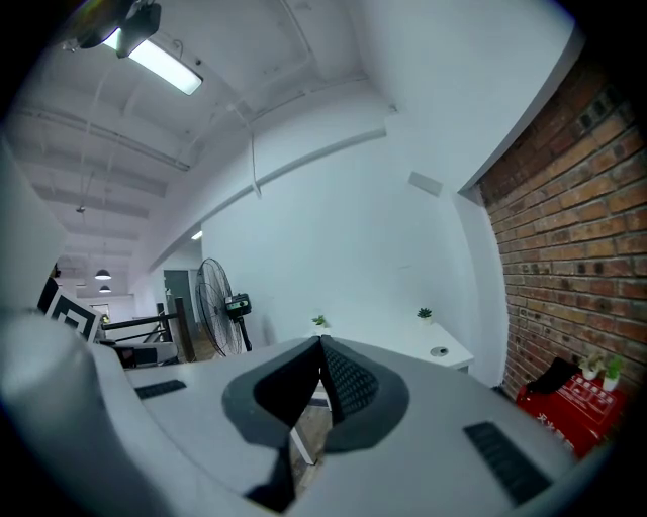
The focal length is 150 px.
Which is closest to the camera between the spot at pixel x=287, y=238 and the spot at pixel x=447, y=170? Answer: the spot at pixel x=447, y=170
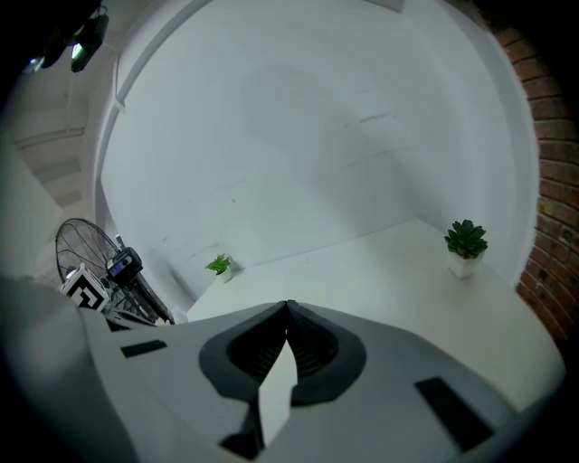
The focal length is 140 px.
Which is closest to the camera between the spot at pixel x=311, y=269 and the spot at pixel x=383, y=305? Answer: the spot at pixel x=383, y=305
